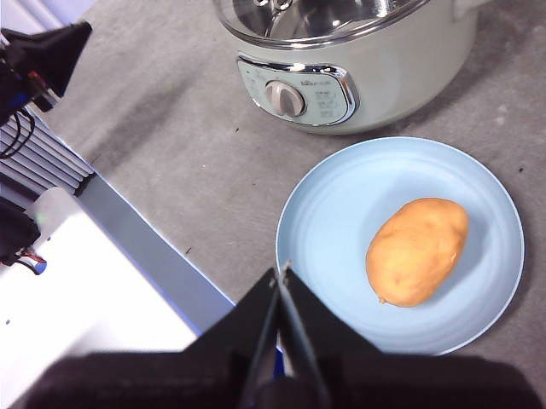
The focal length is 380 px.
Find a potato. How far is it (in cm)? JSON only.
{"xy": [414, 251], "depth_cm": 27.8}
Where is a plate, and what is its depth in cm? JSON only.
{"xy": [336, 209], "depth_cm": 37.3}
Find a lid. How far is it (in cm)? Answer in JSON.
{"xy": [328, 14], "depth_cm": 46.4}
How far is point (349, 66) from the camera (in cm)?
30.9
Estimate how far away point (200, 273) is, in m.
0.398
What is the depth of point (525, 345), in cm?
28.3
